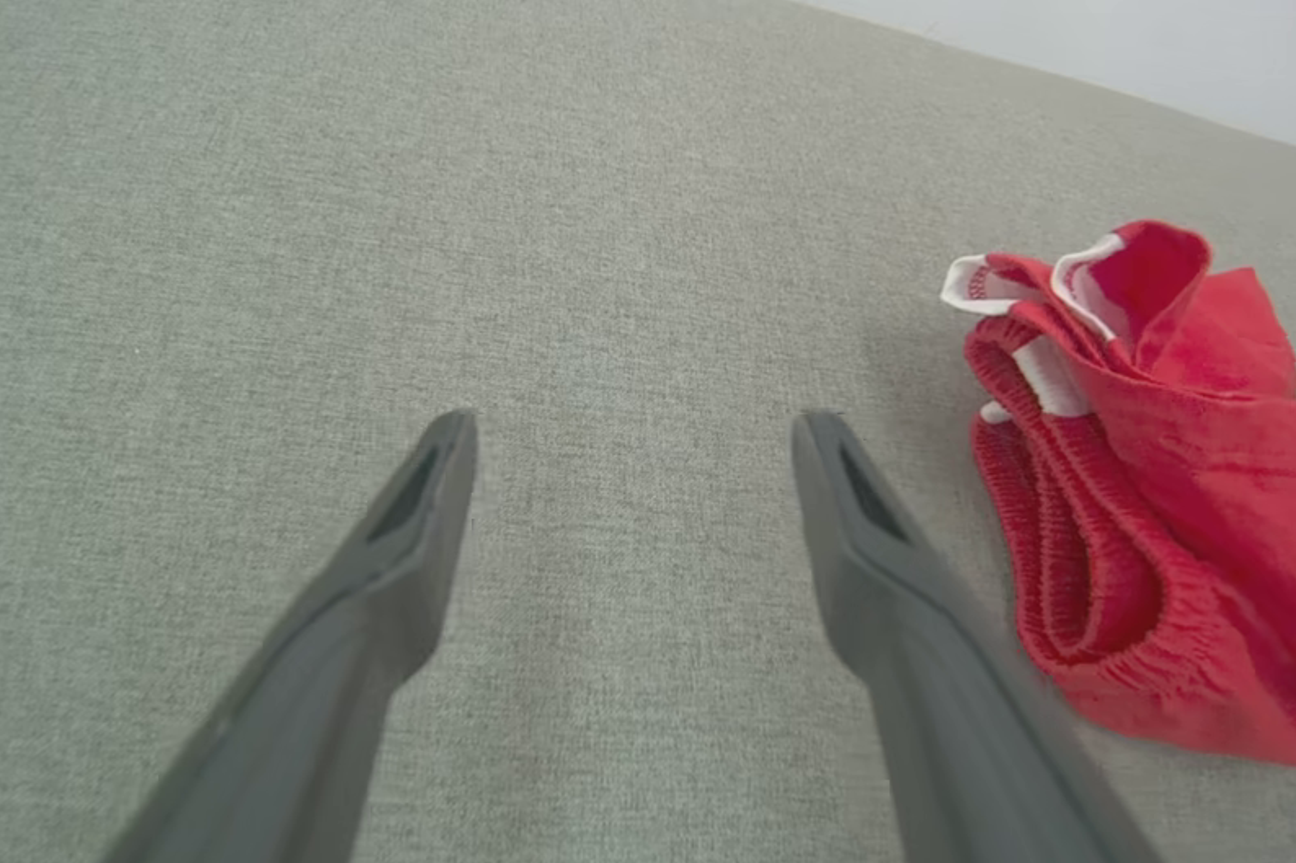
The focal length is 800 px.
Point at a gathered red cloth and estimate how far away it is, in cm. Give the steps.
Location: (1241, 617)
Edge pixels: (1159, 222), (1292, 764)
Span in pixels = √((1292 - 1159)² + (764 - 222)²) = 558 px
Real span ≈ 14.2 cm
Distance from the camera = focal length × real span / span in pixels = 800 × 14.2 / 558 = 20.4 cm
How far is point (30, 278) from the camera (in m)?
0.206
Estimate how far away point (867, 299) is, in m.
0.272
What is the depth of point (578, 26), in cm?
34.0
